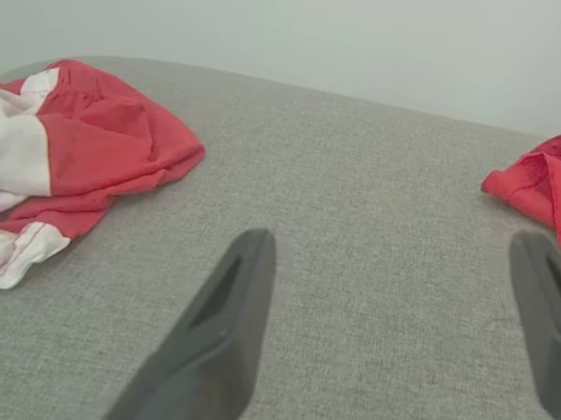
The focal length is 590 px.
Point (16, 415) sits 20.9cm from the camera.
Point (294, 155) sits 35.8cm from the camera.
Point (208, 59) sits 67.9cm from the camera.
Point (375, 397) sits 21.3cm from the camera.
Point (252, 308) sits 9.1cm from the camera.
Point (363, 42) sits 62.7cm from the camera.
The depth of point (372, 139) is 39.2cm.
